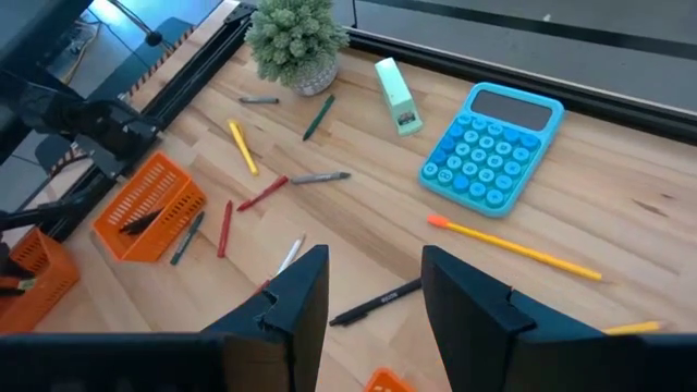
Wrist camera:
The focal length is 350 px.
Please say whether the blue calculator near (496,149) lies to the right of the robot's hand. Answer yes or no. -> Yes.
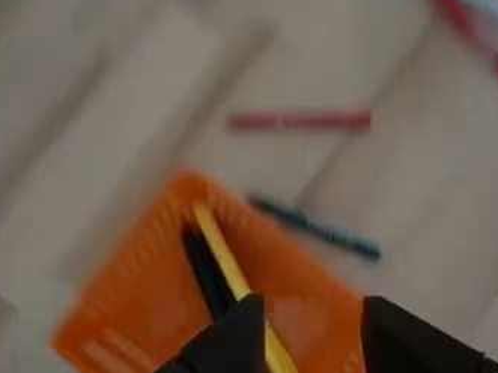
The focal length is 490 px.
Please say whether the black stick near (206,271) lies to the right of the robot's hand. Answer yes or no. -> No.
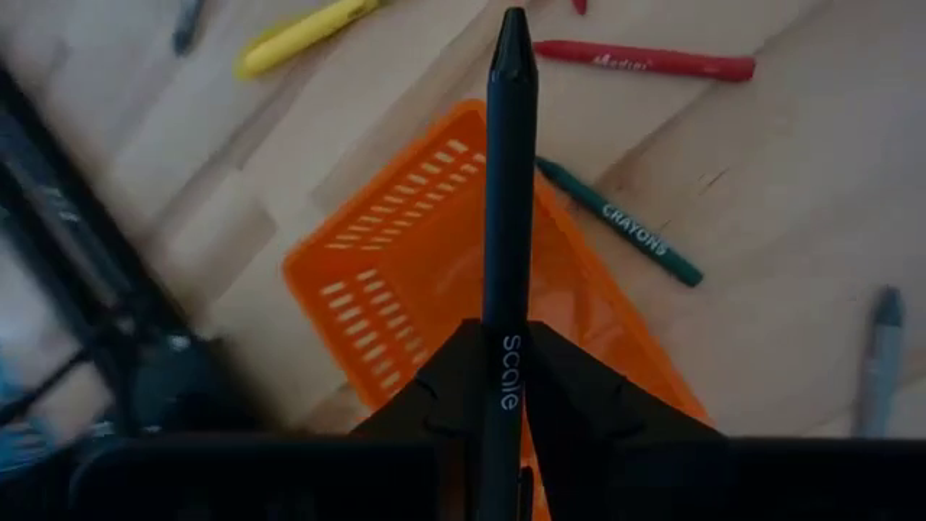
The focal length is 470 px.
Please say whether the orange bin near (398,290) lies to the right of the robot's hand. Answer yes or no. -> No.
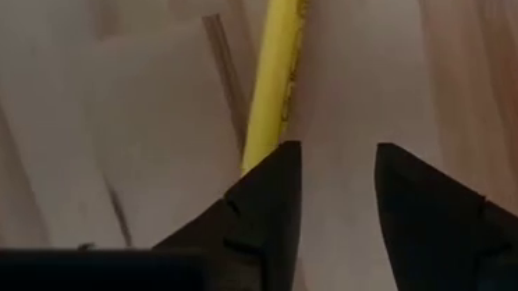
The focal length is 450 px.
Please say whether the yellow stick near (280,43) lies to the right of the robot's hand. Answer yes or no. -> No.
